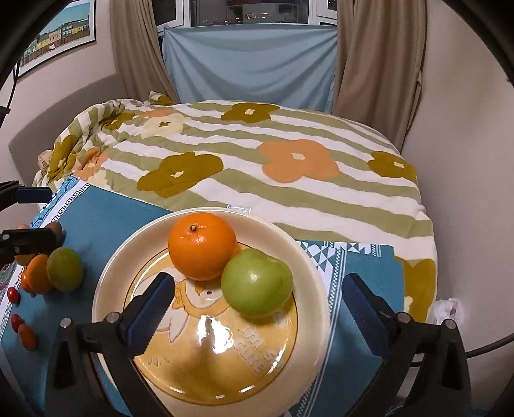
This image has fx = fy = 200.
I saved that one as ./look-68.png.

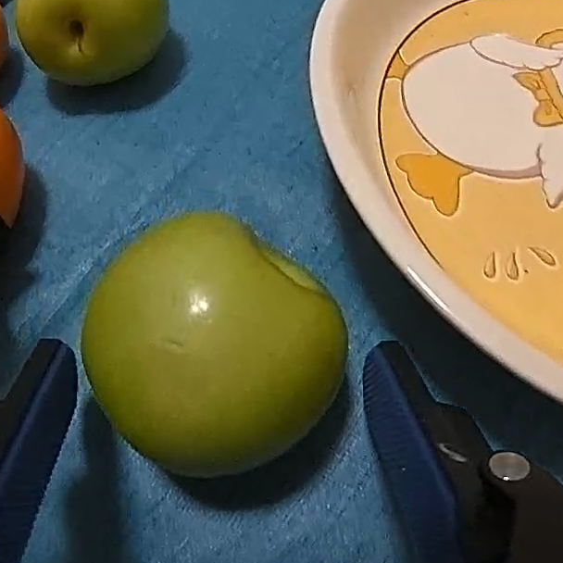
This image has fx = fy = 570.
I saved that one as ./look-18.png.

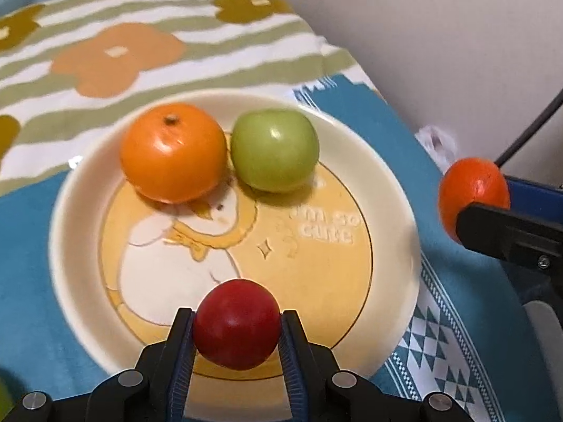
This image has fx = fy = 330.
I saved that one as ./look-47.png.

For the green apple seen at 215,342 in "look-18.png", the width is 2.0 inches.
